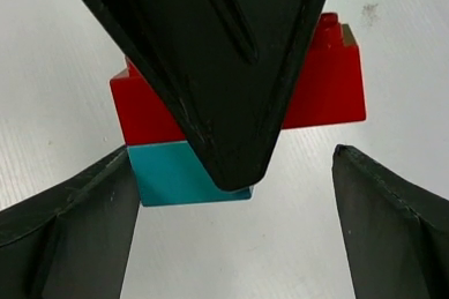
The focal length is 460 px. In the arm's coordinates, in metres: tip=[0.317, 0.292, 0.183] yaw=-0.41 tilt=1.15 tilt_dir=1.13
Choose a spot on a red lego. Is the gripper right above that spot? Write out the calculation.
Red lego: pixel (328, 92)
Where the gripper would land: (236, 154)
Offset right in the image: about 0.020 m
Offset up in the image: about 0.009 m
Image right, in the arm's axes = (cos(yaw), sin(yaw)) = (cos(-0.41), sin(-0.41)) = (0.917, -0.399)
Image up, in the arm's axes = (-sin(yaw), cos(yaw)) = (0.399, 0.917)
Move = offset right * image right + offset up * image up = 0.020 * (0.917, -0.399) + 0.009 * (0.399, 0.917) = (0.022, 0.000) m
Goal = tip + move = (0.317, 0.292) + (0.022, 0.000) = (0.339, 0.292) m
Length of the move = sqrt(0.022^2 + 0.000^2) = 0.022 m
Lined up (within 0.02 m)? 0.022 >= 0.02, so no
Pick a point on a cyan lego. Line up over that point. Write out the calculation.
Cyan lego: pixel (172, 176)
Where the gripper would land: (236, 154)
Offset right in the image: about -0.019 m
Offset up in the image: about -0.009 m
Image right, in the arm's axes = (cos(yaw), sin(yaw)) = (cos(-0.41), sin(-0.41)) = (0.917, -0.399)
Image up, in the arm's axes = (-sin(yaw), cos(yaw)) = (0.399, 0.917)
Move = offset right * image right + offset up * image up = -0.019 * (0.917, -0.399) + (-0.009) * (0.399, 0.917) = (-0.021, -0.001) m
Goal = tip + move = (0.317, 0.292) + (-0.021, -0.001) = (0.296, 0.291) m
Length of the move = sqrt((-0.021)^2 + (-0.001)^2) = 0.021 m
Lined up to begin with (within 0.02 m)? 0.021 >= 0.02, so no
